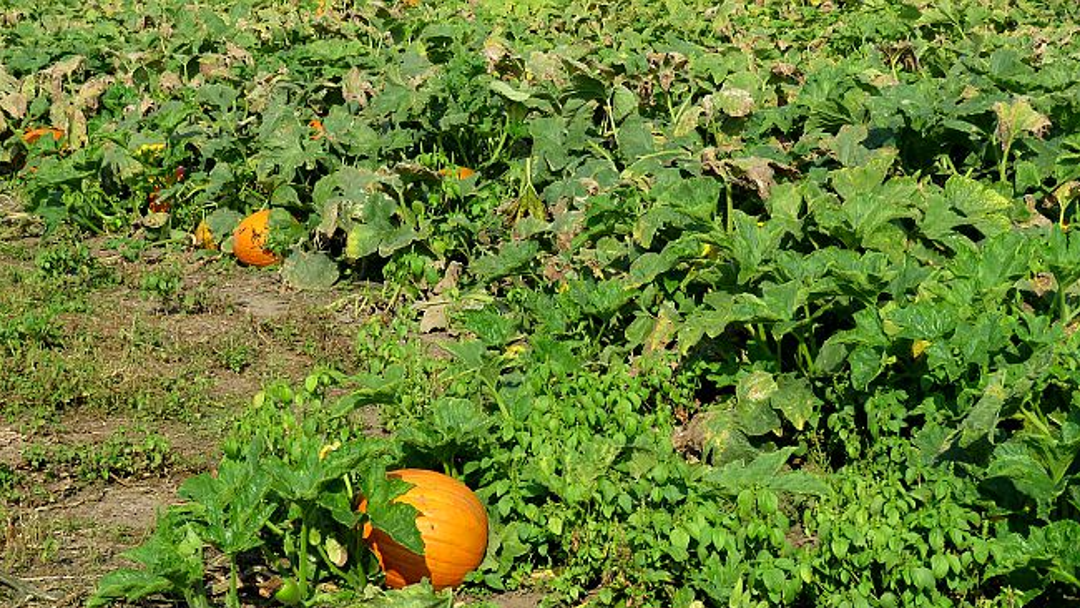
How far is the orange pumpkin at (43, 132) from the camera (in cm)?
1076.6
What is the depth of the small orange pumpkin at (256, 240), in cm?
870.7
